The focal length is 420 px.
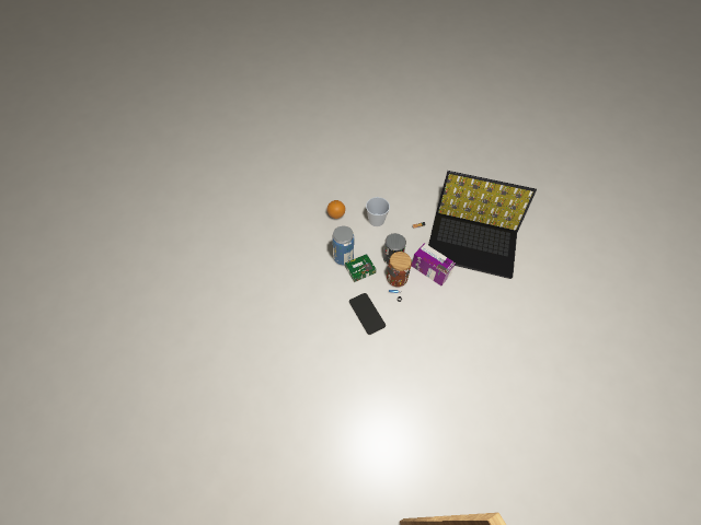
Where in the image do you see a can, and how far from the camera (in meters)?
(393,245), 1.433 meters

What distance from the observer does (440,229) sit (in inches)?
62.72

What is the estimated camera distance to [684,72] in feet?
7.050

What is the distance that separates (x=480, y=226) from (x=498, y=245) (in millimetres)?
103

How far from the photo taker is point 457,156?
5.959 ft

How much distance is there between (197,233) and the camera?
1.591 metres

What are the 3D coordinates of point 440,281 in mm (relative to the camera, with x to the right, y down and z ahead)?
(316, 67, 1455)

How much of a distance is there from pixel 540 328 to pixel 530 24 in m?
1.914

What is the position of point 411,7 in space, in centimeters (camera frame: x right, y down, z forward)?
(36.2, -152.4, 248.0)

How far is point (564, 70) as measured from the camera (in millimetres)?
2154

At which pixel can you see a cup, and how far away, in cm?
(377,208), 161.9 cm

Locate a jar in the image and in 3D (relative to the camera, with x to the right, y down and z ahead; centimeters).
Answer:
[399, 269], at (16.1, 2.3, 137.1)

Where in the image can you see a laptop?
(480, 222)

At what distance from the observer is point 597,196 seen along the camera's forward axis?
66.95 inches

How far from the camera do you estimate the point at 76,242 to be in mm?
1567

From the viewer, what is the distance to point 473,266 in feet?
4.938

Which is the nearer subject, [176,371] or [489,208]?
[176,371]

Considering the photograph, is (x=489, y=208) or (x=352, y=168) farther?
(x=352, y=168)

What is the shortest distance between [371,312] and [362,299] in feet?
0.195

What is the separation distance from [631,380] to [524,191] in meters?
0.694

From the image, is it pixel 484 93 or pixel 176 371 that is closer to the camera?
pixel 176 371
